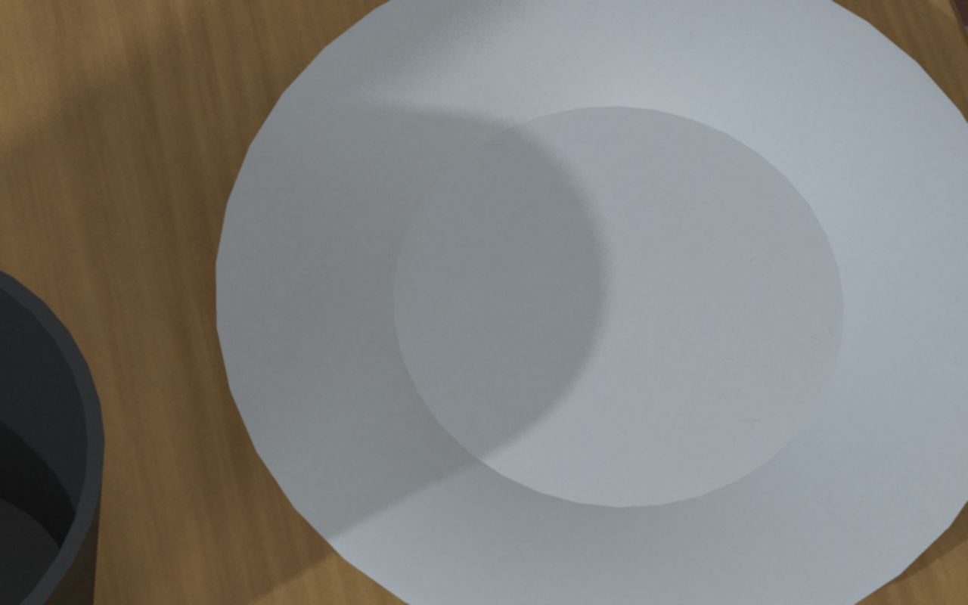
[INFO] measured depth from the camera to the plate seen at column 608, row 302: 20.6 in.
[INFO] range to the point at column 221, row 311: 20.1 in.
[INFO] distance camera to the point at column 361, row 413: 19.9 in.
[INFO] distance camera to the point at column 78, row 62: 21.9 in.
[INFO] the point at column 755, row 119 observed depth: 21.4 in.
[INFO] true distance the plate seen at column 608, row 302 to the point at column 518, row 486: 1.9 in.
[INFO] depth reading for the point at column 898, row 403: 19.9 in.
